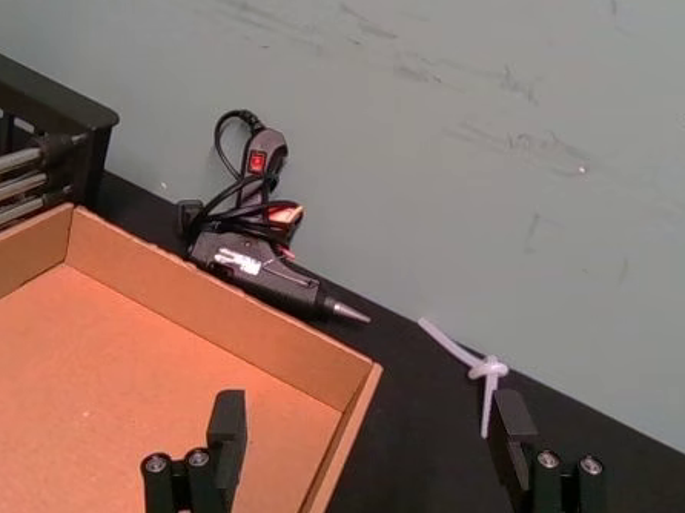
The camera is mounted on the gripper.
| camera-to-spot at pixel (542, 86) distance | 34.8 centimetres |
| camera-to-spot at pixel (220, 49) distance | 40.3 centimetres |
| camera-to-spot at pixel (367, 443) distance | 33.1 centimetres |
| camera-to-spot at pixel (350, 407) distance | 31.3 centimetres |
